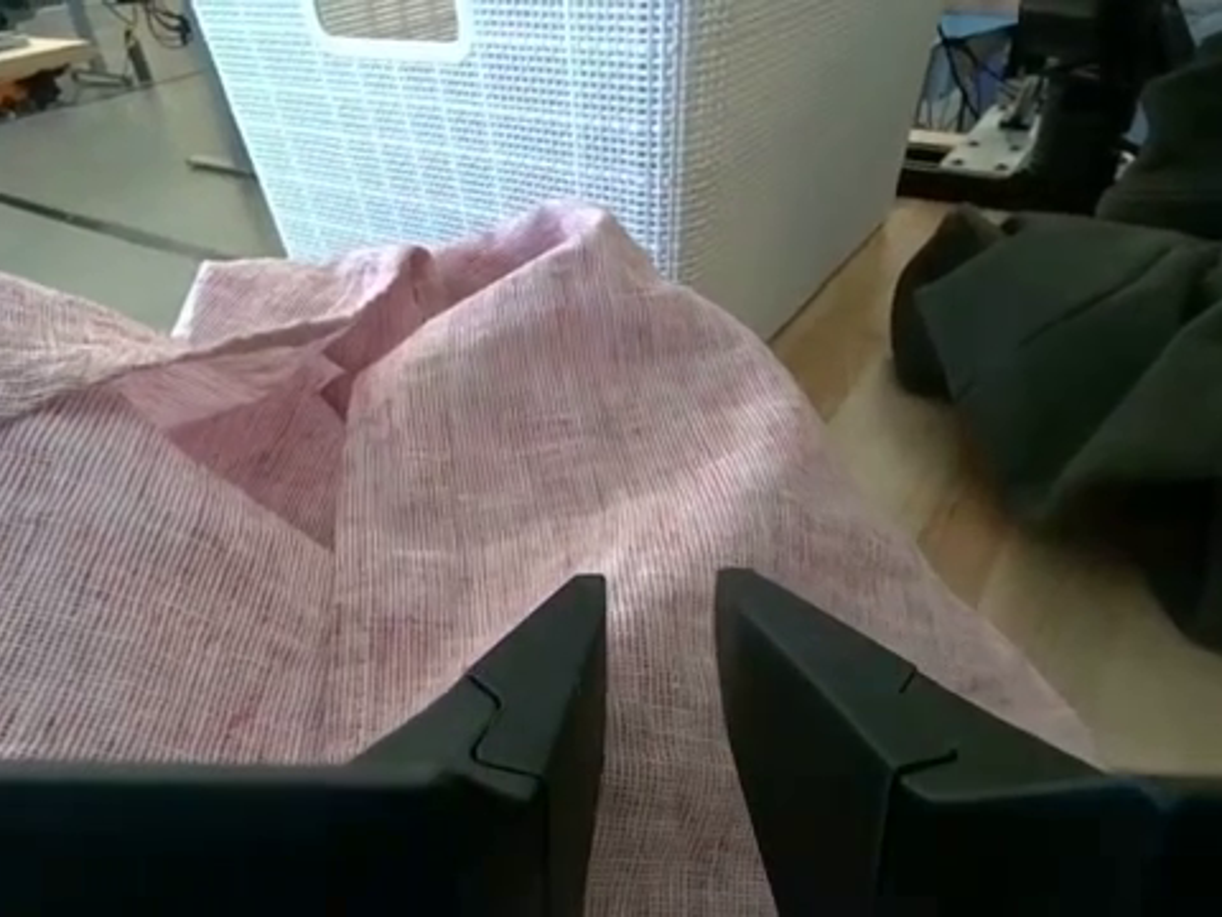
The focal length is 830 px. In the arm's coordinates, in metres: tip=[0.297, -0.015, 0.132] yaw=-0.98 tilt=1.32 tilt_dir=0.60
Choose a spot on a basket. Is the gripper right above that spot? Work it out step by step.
Basket: pixel (436, 113)
Spot straight below the gripper: below the image
Gap right in the image ≈ -0.072 m
Gap up in the image ≈ 0.296 m
Image right, in the arm's axes = (cos(yaw), sin(yaw)) = (cos(-0.98), sin(-0.98)) = (0.557, -0.830)
Image up, in the arm's axes = (-sin(yaw), cos(yaw)) = (0.830, 0.557)
Move = gap right * image right + gap up * image up = -0.072 * (0.557, -0.830) + 0.296 * (0.830, 0.557) = (0.206, 0.225) m
Target = tip + move = (0.297, -0.015) + (0.206, 0.225) = (0.503, 0.210) m
Length of the move = sqrt(0.206^2 + 0.225^2) = 0.305 m
Lined up (within 0.02 m)? 0.305 >= 0.02, so no
